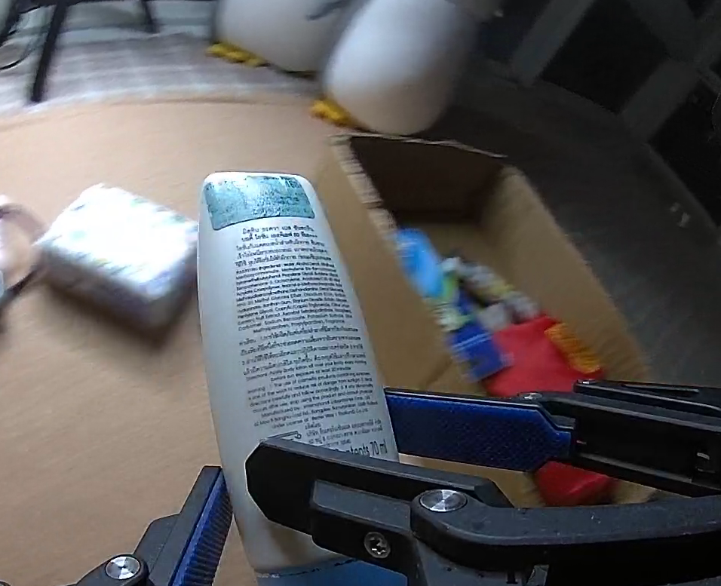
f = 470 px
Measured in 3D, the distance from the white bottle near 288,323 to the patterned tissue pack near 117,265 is 12.9 centimeters.
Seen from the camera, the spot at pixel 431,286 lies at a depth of 26.4 centimeters.
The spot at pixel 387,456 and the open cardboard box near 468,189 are 30.0 centimeters apart.
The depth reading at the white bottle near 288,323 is 10.8 centimeters.
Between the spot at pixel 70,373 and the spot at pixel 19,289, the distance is 5.8 centimeters.
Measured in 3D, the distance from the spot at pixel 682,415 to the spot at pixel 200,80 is 42.7 centimeters.
